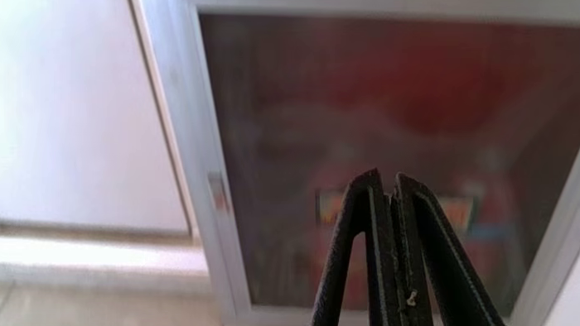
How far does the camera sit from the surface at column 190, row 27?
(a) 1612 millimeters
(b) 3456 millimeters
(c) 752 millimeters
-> (c) 752 millimeters
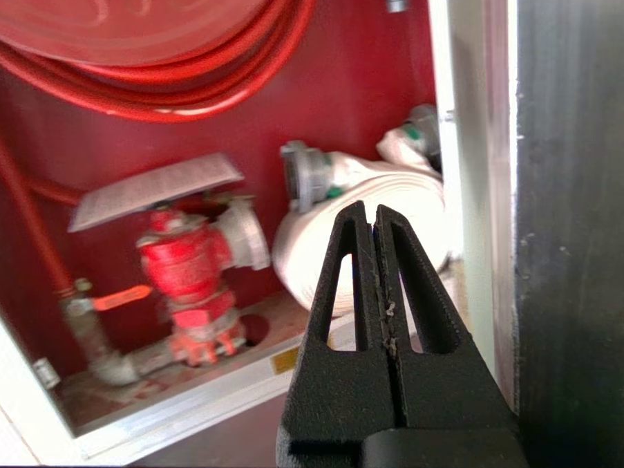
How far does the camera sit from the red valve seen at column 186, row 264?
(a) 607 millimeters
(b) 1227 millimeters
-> (a) 607 millimeters
